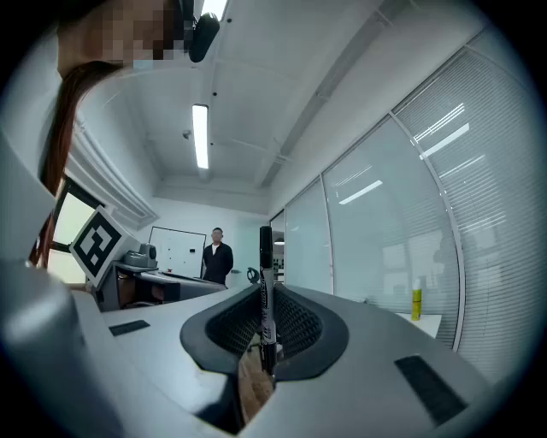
Relative to the camera, the black marker at pixel (267, 291) sits at a depth of 3.6 in.
The Euclidean distance from pixel (379, 162) to the black marker at pixel (267, 291) measures 54.2 in.
The distance from the camera to pixel (162, 162) is 99.2 in.
The distance from the camera to pixel (203, 130) is 57.1 in.
The distance between the lens and pixel (249, 130) is 85.7 in.
The distance from the camera to pixel (367, 294) is 32.8 in.
